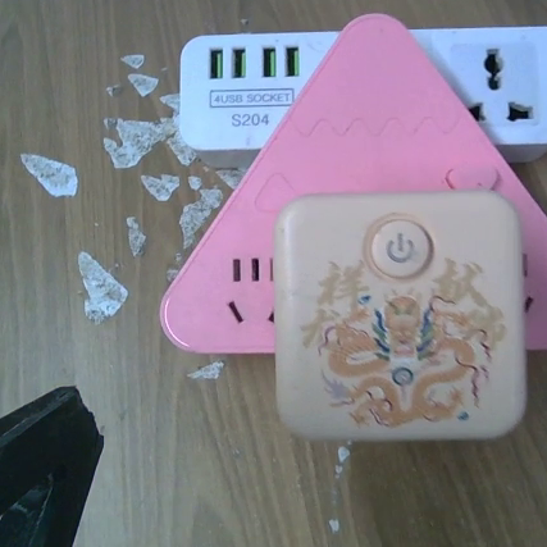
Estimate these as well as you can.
Q1. Which way in the image should the pink socket block at (374, 123) be dragged so it ends up nearer the white power strip, right or left?
A. left B. right
A1. B.

Q2. A guess about which side of the beige cube plug the white power strip is on turned out correct. Which side was guessed, left or right?
A. left B. right
A2. B.

Q3. If the camera may only move in a straight line, which of the white power strip or the beige cube plug is the longer trip to bump?
A. the white power strip B. the beige cube plug
A3. A.

Q4. If pixel size alone were used to judge real size, would that method underestimate or overestimate the pink socket block at (374, 123) relative to the beige cube plug?
A. overestimate B. underestimate
A4. B.

